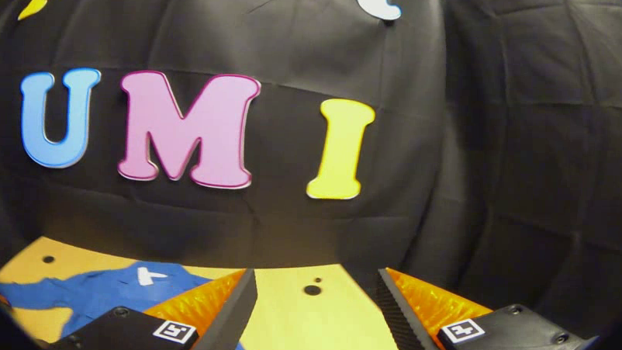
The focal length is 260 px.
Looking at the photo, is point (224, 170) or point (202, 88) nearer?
point (202, 88)

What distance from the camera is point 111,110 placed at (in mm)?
445

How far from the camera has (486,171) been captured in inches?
25.24

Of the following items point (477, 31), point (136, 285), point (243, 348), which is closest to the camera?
point (243, 348)

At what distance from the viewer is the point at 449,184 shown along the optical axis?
0.760 m

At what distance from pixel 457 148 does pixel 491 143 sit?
0.451 ft

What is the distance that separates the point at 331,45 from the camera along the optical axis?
1.864 ft

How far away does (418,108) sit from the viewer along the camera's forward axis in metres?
0.708

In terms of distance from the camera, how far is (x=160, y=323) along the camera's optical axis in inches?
2.56

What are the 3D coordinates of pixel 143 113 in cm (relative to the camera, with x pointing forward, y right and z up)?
(47.5, -39.8, 15.9)

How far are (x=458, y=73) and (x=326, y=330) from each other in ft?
3.134

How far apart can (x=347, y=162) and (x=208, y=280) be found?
0.545m

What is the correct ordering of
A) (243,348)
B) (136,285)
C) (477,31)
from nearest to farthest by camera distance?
(243,348) → (136,285) → (477,31)

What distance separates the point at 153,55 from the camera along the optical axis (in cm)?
43.9

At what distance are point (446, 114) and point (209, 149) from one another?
76.0 cm

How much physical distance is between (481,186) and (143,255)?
1.081 metres

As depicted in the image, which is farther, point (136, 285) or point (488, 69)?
point (488, 69)

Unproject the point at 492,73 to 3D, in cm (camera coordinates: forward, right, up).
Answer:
(57.8, 58.8, 36.2)

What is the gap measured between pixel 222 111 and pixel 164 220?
1.191 ft

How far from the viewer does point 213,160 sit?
56.3 cm

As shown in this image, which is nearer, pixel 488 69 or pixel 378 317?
pixel 378 317

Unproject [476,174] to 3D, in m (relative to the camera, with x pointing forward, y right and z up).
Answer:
(0.678, 0.535, -0.004)

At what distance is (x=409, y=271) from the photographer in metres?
0.849
